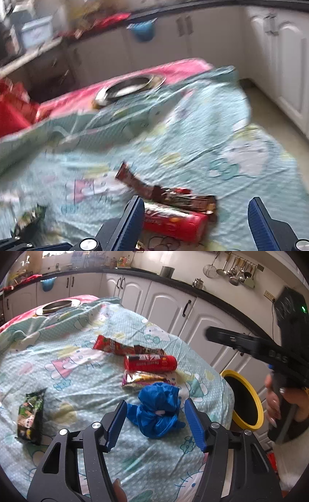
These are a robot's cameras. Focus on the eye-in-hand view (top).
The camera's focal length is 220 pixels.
Looking through the camera, the red tube at 174,226 is about 20.9 centimeters away.
From the viewpoint of this photo, the spot at 305,101 is 87.3 centimeters away.
The z-distance from the camera to the spot at 74,82 is 150.4 centimeters.
distance from the red tube at 174,226 to the spot at 221,176 is roughly 10.3 centimeters
Looking through the camera, the spot at 162,206 is about 23.8 centimeters away.
